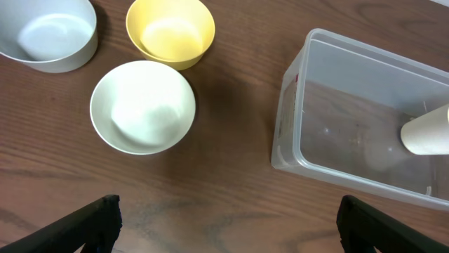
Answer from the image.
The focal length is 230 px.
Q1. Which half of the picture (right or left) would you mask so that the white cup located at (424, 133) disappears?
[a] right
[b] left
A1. [a]

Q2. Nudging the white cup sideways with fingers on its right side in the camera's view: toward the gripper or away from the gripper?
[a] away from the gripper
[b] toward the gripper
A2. [b]

